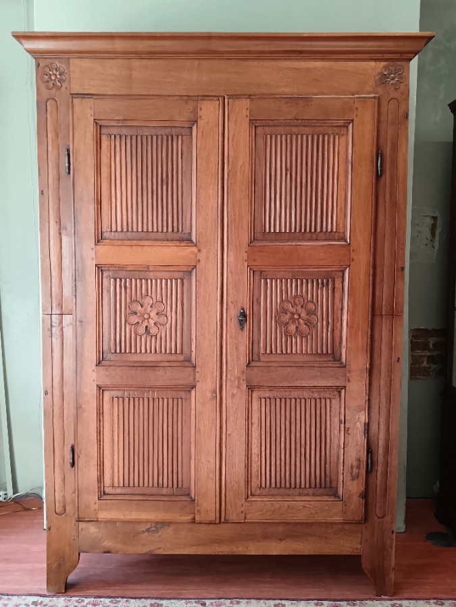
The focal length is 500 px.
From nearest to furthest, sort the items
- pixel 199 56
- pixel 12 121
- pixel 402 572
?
pixel 199 56 < pixel 402 572 < pixel 12 121

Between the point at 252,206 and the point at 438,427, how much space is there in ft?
6.29

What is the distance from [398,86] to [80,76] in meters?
1.27

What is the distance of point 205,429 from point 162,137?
1.22 metres

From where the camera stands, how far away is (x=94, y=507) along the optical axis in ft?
6.94

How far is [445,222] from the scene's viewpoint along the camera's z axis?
9.71 feet

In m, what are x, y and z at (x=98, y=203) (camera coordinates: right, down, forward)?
(-0.53, -0.41, 2.05)

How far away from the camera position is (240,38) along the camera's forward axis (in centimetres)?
193

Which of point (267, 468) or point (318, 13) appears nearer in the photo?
point (267, 468)

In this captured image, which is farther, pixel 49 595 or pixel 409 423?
pixel 409 423

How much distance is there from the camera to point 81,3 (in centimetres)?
250

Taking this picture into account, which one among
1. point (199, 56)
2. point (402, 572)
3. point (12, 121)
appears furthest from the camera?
point (12, 121)

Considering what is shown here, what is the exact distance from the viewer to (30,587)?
220cm

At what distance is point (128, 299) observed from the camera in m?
2.08

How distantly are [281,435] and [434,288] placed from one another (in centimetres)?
148

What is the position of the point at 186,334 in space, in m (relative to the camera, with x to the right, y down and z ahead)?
(-0.17, 0.13, 2.10)

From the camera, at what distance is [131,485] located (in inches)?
83.7

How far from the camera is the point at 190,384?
2.10m

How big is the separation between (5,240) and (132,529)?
1.79 m

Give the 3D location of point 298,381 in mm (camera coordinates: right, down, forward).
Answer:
(293, 325, 2088)

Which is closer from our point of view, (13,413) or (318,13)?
(318,13)

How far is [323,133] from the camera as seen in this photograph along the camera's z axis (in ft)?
6.64

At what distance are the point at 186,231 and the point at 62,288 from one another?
1.85 feet
